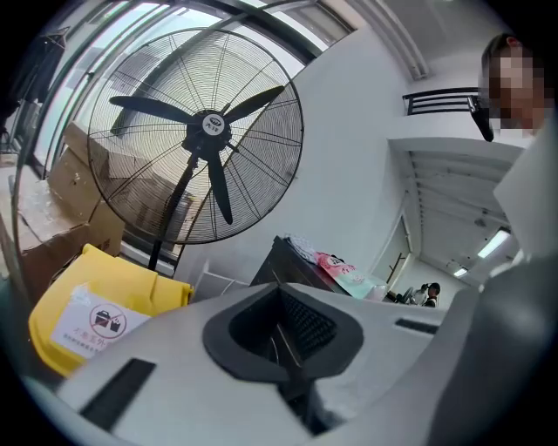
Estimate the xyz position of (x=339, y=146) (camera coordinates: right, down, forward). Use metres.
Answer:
(0.493, -0.593, 0.915)

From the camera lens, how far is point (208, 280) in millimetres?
605

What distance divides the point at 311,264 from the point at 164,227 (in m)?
0.539

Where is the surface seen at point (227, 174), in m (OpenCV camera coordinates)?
(-0.190, -0.176, 0.468)

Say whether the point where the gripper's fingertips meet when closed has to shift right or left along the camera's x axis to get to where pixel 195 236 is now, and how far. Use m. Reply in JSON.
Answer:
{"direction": "left", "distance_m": 0.313}

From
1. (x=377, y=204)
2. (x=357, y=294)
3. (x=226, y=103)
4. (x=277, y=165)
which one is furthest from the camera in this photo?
(x=377, y=204)

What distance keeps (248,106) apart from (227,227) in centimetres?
46.5

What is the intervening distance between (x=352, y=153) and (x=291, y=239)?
98.8 centimetres

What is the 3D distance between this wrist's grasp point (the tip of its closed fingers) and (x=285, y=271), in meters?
0.362

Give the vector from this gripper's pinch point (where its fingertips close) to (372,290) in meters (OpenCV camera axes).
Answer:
(0.238, 0.128, 0.164)

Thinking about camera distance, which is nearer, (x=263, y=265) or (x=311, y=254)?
(x=311, y=254)

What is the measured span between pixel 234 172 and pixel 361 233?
143.0 cm

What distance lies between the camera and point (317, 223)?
1023mm

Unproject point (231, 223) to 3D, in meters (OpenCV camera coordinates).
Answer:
(-0.188, 0.010, 0.516)

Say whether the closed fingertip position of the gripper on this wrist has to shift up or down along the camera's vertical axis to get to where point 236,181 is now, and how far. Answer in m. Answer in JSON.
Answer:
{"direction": "up", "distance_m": 0.209}

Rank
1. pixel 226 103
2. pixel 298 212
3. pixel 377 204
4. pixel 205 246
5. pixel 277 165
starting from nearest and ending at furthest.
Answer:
pixel 226 103, pixel 277 165, pixel 205 246, pixel 298 212, pixel 377 204

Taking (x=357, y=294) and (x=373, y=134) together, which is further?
(x=373, y=134)

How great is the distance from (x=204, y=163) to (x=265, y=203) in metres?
0.293

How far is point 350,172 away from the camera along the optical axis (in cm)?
102.7

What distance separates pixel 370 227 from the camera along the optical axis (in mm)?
1395

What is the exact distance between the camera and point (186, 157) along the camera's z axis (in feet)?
1.232

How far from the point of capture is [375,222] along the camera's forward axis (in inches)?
55.51

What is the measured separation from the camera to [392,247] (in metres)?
1.990

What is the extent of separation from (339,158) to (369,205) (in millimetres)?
673

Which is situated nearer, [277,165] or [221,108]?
[221,108]

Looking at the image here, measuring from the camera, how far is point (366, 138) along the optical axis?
1005mm

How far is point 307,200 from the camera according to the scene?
932 mm
